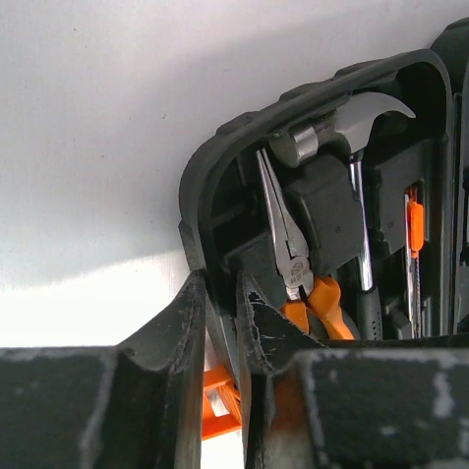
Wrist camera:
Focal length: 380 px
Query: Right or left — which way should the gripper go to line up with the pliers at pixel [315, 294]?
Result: right
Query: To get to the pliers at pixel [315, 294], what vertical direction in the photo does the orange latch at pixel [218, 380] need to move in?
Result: up
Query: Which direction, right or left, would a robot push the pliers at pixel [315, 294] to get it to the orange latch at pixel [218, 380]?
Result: left
